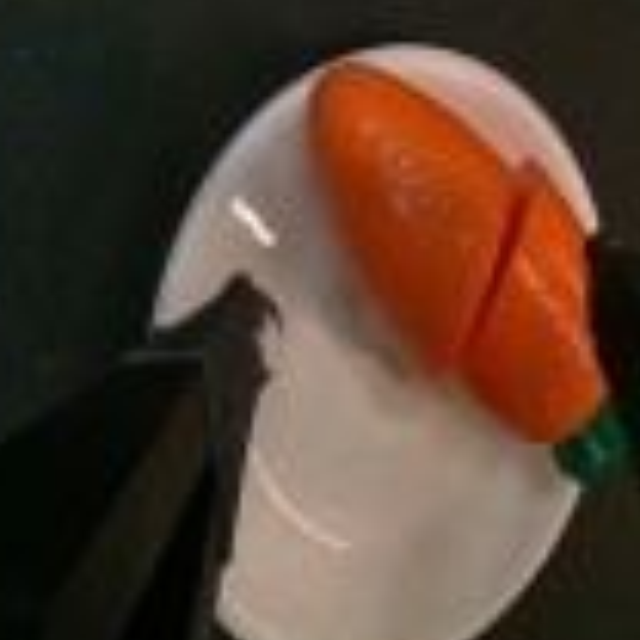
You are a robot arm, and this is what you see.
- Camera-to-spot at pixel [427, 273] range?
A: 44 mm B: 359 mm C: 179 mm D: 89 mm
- C: 179 mm
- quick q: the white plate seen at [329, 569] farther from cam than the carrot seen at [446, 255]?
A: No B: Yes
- B: Yes
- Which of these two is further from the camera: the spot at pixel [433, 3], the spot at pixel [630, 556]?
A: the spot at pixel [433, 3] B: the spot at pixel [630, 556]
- B: the spot at pixel [630, 556]
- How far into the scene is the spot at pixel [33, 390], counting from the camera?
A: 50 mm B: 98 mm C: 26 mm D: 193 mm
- D: 193 mm
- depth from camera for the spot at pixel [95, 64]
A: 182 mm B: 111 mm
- A: 182 mm
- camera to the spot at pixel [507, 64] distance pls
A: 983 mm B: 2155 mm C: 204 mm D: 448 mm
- C: 204 mm
